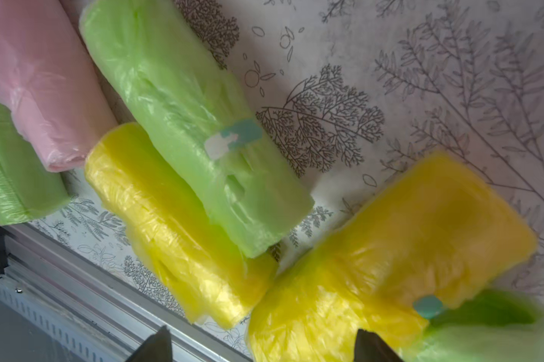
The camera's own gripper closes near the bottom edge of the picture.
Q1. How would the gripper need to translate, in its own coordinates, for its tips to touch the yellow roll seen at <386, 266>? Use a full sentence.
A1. In gripper coordinates, the offset from the fingertips to the yellow roll seen at <386, 266> is 0.055 m to the right, 0.015 m up and 0.027 m forward.

